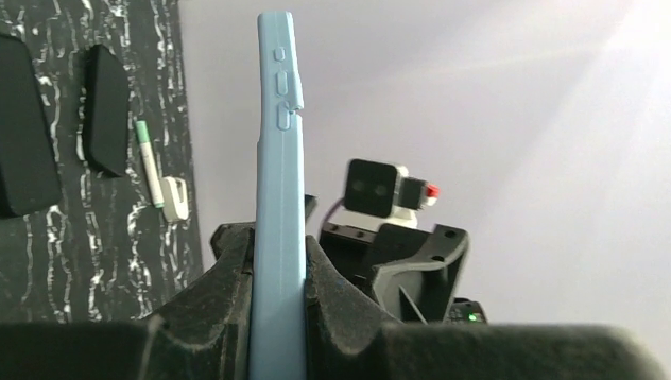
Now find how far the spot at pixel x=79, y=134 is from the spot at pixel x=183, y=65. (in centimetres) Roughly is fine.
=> ~40 centimetres
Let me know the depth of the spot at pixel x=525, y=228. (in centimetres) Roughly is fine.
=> ~80 centimetres
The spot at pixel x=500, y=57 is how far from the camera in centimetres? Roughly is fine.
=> ~83 centimetres
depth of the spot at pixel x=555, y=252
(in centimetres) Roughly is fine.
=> ~79 centimetres
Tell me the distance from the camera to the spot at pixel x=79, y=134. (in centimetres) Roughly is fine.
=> ~46 centimetres
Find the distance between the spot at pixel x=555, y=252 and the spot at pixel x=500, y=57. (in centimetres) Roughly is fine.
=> ~34 centimetres
